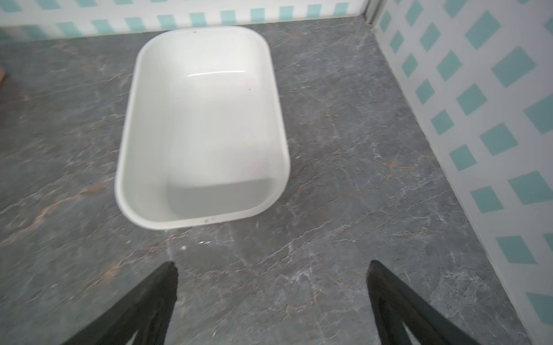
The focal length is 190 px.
Q1. Roughly how far is the spot at 113,324 from the spot at 257,93 in the actual scene?
A) 10.1 cm
B) 28.7 cm
C) 17.0 cm
D) 48.6 cm
A1. B) 28.7 cm

Q2. Next: the spot at 149,95 or the spot at 113,324, which is closer to the camera?
A) the spot at 149,95
B) the spot at 113,324
A2. B) the spot at 113,324

Q3. distance camera the spot at 238,33
A) 5.9 cm
B) 57.3 cm
C) 26.9 cm
D) 12.6 cm
A3. C) 26.9 cm

Q4. What's the camera depth reading for the spot at 257,93?
A) 9.7 cm
B) 17.1 cm
C) 30.2 cm
A4. C) 30.2 cm

Q5. Does the spot at 73,175 or the spot at 300,67 sit farther from the camera?
A) the spot at 73,175
B) the spot at 300,67
A5. B) the spot at 300,67

Q6. Along the viewing direction, how far away is the spot at 420,149?
A) 14.3 cm
B) 27.8 cm
A6. B) 27.8 cm

